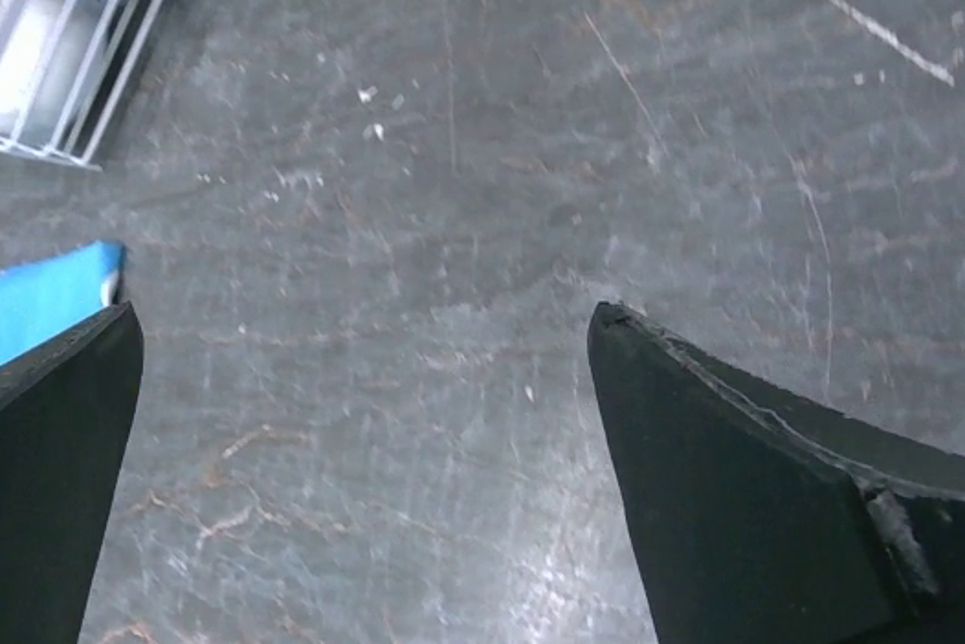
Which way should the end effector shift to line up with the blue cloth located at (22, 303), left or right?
Left
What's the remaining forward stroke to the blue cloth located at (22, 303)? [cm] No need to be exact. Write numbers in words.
Twenty-one centimetres
